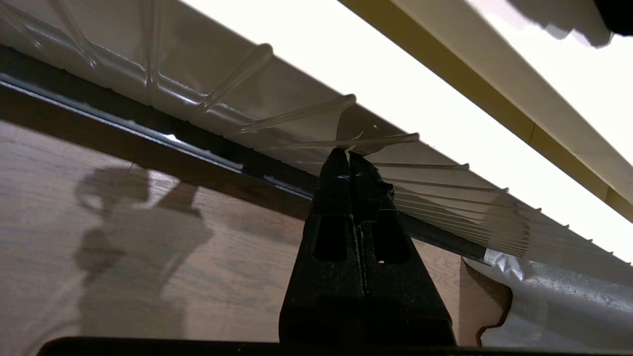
Please compare pixel (102, 296) and pixel (210, 329) and say which is nearer to the camera. Use a full sentence. Answer: Checking pixel (102, 296) against pixel (210, 329), the one with less depth is pixel (102, 296).
Please identify which of pixel (16, 129) and pixel (159, 274) is nearest the camera. Use a full sentence. Answer: For pixel (16, 129) versus pixel (159, 274), closer to the camera is pixel (16, 129).
Please verify whether the lens is less than 0.9 m from pixel (48, 296). (yes/no) Answer: Yes.
